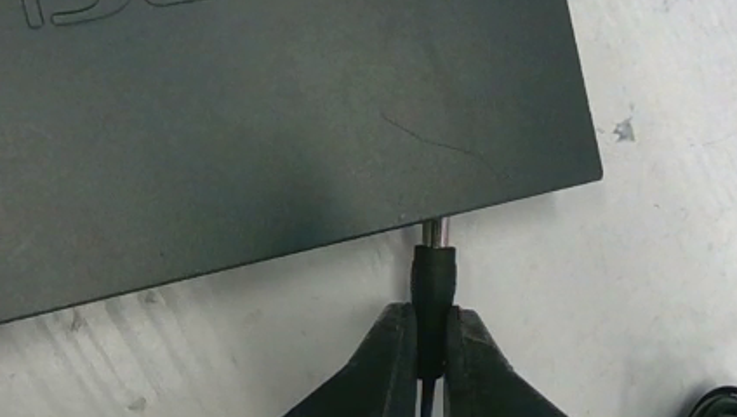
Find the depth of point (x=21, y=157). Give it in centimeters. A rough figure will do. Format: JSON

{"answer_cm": 12}

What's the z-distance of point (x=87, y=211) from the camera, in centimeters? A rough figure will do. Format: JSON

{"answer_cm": 12}

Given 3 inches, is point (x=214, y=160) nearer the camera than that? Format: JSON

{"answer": false}

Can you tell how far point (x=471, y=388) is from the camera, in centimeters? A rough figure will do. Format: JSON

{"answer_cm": 10}

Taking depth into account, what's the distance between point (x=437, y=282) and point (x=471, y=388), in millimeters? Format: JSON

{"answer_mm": 44}

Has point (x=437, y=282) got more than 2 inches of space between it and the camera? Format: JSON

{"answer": true}

